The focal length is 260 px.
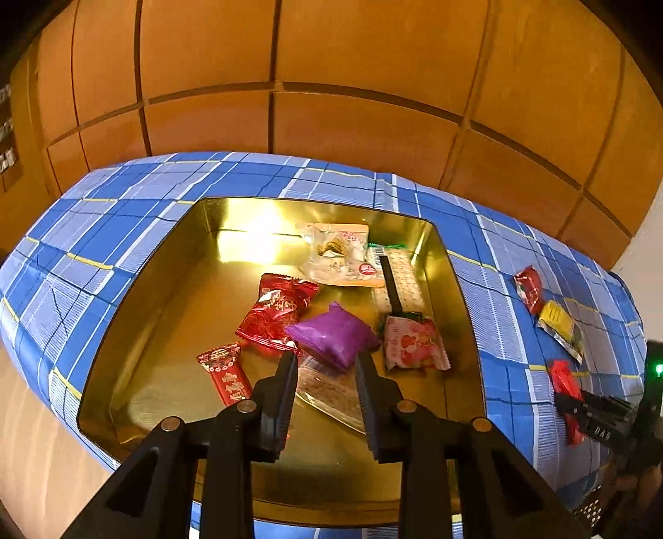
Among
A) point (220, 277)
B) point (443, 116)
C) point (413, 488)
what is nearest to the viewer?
point (413, 488)

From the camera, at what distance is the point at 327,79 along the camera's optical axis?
36.1cm

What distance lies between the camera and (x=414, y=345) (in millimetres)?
194

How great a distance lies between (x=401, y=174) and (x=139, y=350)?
54.1 centimetres

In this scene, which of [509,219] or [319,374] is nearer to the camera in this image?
[319,374]

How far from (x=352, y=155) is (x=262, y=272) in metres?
0.36

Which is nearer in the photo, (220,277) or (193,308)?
(193,308)

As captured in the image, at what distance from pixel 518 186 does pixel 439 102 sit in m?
0.26

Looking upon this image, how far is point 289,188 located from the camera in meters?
0.38

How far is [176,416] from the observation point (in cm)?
15.6

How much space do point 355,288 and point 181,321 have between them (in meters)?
0.17

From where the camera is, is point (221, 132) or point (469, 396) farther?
point (221, 132)

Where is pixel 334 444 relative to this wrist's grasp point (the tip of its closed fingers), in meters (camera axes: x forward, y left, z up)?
(0.030, -0.006, -0.077)

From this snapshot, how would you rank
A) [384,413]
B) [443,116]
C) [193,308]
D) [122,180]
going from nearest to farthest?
[384,413] < [193,308] < [443,116] < [122,180]

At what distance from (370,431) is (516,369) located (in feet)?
0.79

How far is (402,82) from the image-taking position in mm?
338

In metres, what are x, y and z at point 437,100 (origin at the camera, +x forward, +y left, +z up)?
(0.348, -0.211, 0.356)

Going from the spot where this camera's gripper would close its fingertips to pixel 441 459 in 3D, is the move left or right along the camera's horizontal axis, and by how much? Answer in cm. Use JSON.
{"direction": "right", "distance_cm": 3.0}

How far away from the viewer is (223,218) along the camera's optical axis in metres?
0.29

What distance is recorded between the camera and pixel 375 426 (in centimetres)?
6.9

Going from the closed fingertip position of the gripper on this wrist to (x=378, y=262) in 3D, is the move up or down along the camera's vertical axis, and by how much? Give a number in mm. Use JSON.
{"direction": "up", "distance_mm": 63}

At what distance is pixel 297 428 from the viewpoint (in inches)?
6.53

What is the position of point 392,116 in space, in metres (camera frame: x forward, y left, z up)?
(0.397, -0.127, 0.334)

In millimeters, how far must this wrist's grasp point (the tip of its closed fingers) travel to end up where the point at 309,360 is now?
52

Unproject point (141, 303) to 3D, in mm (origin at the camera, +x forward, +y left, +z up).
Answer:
(186, 165, -12)

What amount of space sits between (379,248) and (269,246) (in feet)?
0.41

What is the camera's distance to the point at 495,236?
1.251 ft
